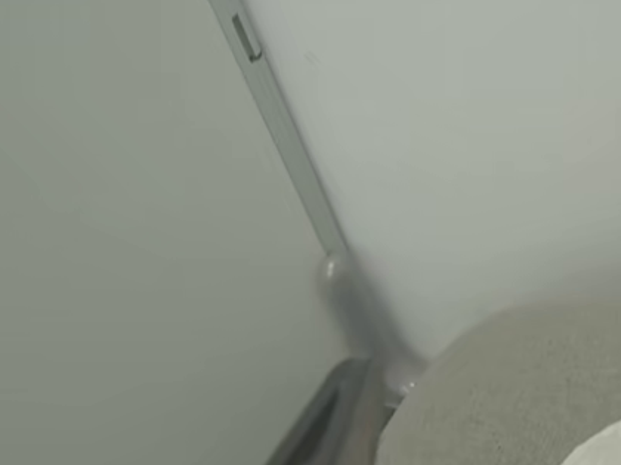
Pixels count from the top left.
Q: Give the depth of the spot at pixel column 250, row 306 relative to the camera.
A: About 26.2in.
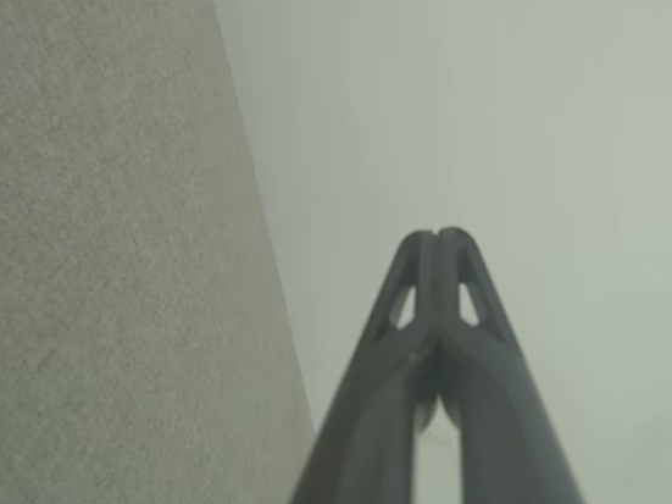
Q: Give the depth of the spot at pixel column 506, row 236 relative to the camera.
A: About 26.5in.
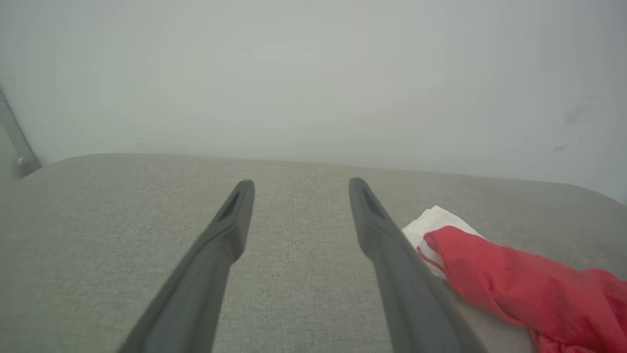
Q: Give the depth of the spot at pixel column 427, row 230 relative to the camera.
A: About 11.3in.
